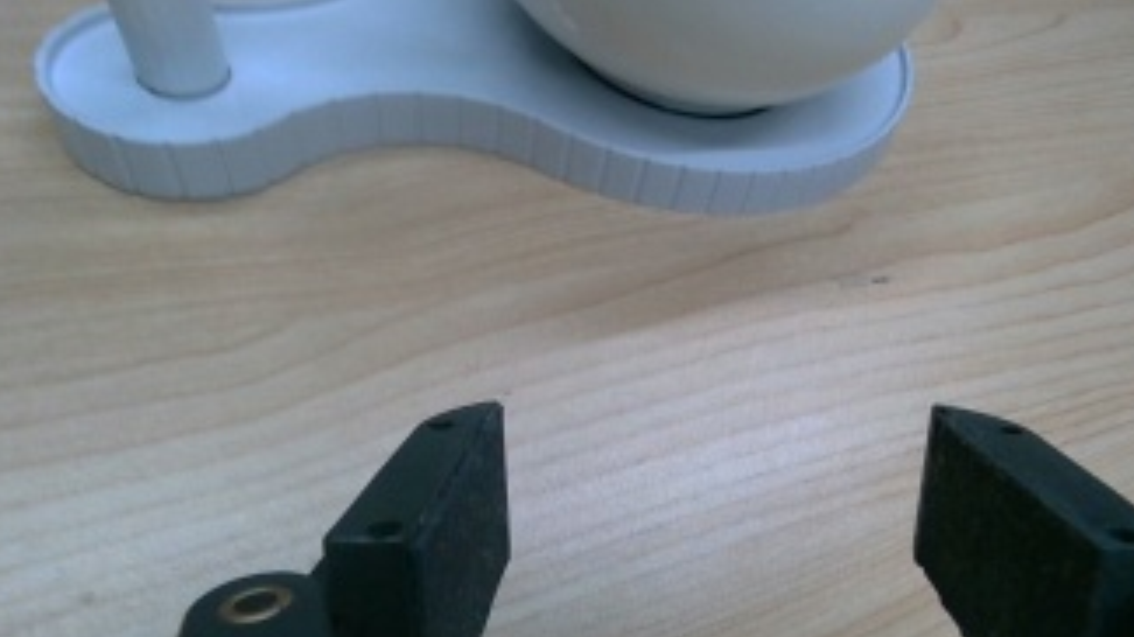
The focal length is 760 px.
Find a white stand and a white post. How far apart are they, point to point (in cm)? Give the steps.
White stand: pixel (358, 71), depth: about 19.4 cm
White post: pixel (162, 54), depth: about 16.9 cm
Gap across the image: about 3.5 cm
Depth gap = 19.4 - 16.9 = 2.5 cm
Straight-line distance = sqrt(gap across the image^2 + depth gap^2) = sqrt(3.5^2 + 2.5^2) = 4.3 cm
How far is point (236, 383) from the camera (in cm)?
15.5
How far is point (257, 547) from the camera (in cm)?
13.9
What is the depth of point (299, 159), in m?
0.19
